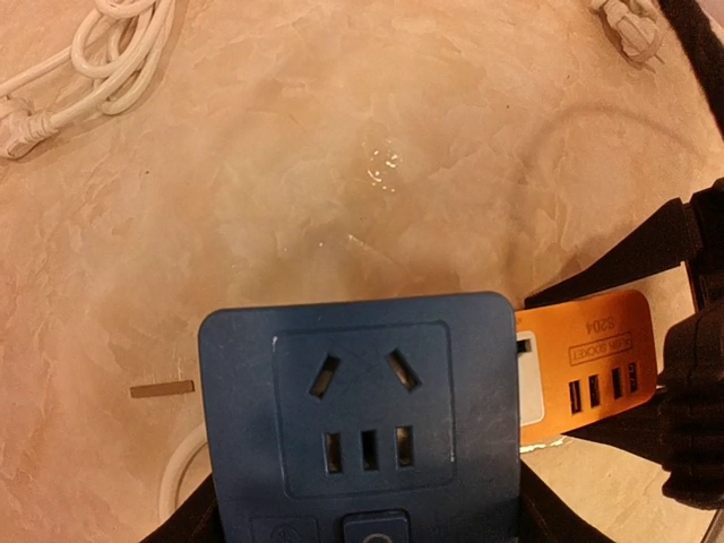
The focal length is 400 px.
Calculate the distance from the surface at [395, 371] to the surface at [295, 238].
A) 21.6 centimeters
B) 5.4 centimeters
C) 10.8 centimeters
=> C)
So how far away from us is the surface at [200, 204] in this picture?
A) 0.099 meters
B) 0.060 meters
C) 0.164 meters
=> C)
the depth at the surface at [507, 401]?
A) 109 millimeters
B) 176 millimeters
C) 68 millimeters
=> C)
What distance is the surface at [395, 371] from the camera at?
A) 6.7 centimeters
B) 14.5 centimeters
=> A)
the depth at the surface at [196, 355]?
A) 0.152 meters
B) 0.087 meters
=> A)
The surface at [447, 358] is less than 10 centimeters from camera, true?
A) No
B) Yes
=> B)
